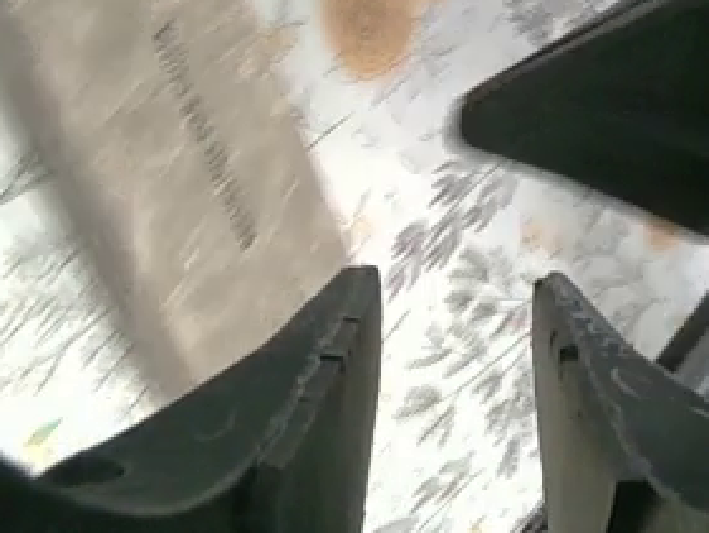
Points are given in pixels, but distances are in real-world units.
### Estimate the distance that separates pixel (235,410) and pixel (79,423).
Around 22.0 cm.

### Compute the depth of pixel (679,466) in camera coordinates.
Around 7.5 cm.

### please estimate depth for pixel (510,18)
Around 40.7 cm.

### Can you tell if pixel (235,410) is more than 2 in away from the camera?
Yes.

